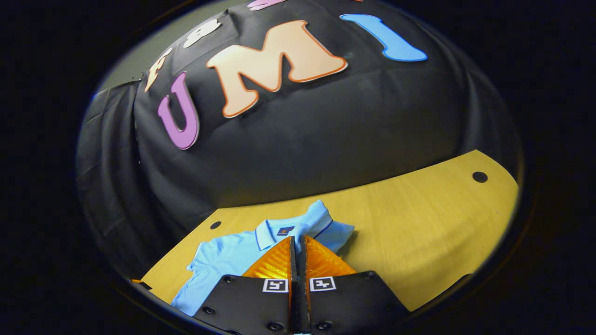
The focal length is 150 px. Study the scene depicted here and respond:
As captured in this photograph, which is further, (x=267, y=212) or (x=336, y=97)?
(x=267, y=212)

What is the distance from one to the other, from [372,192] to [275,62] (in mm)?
469

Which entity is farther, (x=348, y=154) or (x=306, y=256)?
(x=348, y=154)

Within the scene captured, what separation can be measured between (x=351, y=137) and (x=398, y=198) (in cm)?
20.5

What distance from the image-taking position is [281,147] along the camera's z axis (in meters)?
0.391

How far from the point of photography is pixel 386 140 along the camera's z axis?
1.073 ft

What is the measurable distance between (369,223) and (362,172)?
17.5cm

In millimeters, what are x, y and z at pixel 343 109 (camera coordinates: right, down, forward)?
(110, -171, 315)

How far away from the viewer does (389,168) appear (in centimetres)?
36.1

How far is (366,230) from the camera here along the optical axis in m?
0.245

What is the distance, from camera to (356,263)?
0.602ft

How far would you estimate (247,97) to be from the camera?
337 millimetres

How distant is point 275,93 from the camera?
324 mm

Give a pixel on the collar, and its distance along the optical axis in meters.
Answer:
(272, 231), 0.348 meters

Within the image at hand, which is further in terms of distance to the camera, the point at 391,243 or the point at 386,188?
the point at 386,188

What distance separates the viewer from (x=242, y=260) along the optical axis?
0.264 metres

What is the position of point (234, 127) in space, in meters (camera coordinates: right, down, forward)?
(-0.180, -0.145, 0.382)

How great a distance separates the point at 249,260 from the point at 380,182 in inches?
16.13
